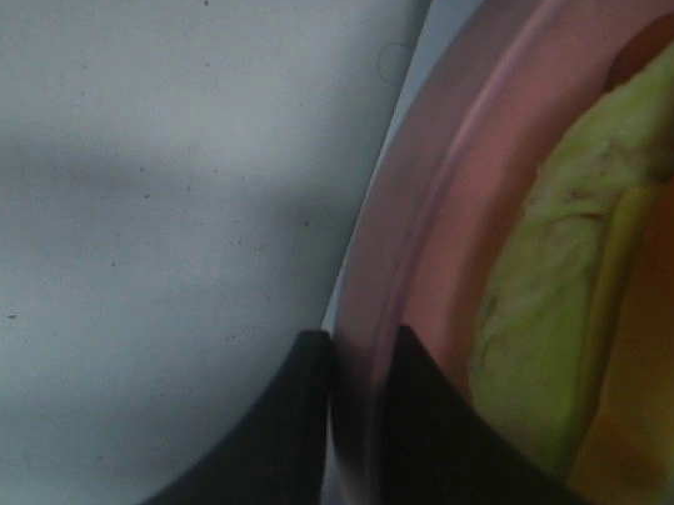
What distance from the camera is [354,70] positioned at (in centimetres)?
19.5

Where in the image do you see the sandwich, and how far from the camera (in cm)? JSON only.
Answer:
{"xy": [550, 300], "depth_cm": 15.0}

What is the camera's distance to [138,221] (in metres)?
0.180

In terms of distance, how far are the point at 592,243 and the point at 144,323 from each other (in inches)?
5.01

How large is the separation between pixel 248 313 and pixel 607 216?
0.113 meters

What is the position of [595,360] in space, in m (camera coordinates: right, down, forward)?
(0.063, 0.026, 0.153)

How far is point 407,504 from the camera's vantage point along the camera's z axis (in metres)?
0.085

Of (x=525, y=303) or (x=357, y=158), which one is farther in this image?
(x=357, y=158)

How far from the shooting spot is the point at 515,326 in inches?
5.91

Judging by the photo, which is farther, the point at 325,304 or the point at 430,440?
the point at 325,304

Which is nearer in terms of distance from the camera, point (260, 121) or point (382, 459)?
point (382, 459)

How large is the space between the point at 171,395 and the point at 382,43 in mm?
130

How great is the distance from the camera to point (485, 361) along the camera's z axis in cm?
15.2

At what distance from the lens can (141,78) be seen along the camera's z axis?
168mm

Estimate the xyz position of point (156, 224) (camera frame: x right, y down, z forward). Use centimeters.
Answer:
(-5.2, -0.8, 18.3)

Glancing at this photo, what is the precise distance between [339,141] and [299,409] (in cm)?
12.7

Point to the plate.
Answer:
[407, 213]

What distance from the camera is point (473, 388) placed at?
0.153m

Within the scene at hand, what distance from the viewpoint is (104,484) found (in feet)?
0.656
